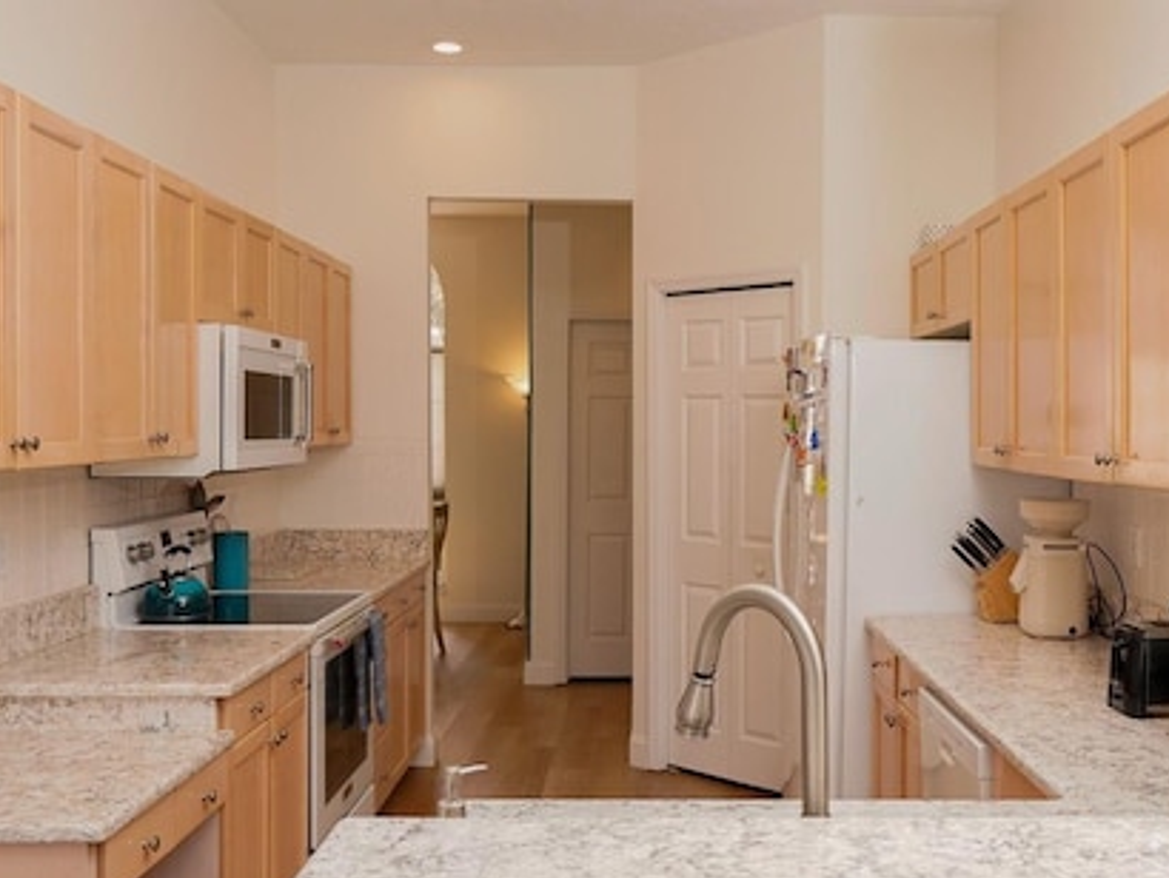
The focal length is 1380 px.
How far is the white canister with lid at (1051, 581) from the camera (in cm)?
398.2
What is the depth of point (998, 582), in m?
4.262
